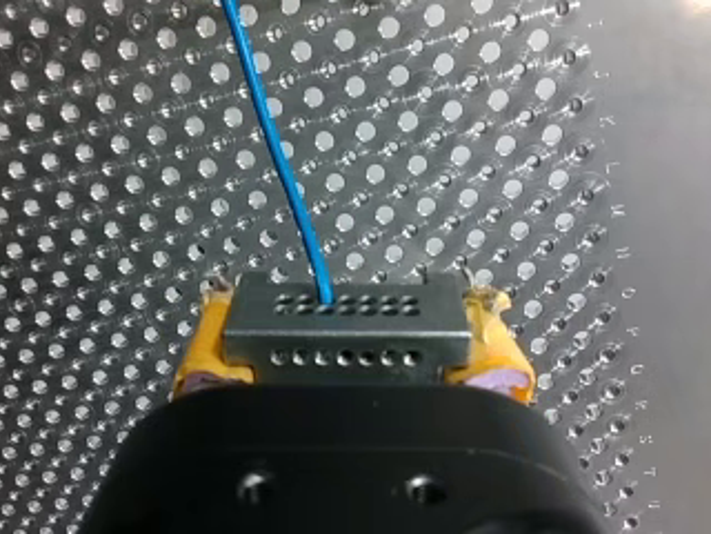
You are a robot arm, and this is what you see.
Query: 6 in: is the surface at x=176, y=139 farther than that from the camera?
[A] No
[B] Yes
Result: [B]
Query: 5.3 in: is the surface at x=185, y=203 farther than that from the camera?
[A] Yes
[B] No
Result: [A]
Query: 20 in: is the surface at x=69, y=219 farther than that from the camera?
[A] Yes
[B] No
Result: [B]
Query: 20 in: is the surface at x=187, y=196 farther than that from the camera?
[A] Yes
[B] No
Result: [B]
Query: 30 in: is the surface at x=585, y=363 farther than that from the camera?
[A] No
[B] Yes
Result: [A]
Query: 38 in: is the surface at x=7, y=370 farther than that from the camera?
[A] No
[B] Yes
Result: [A]
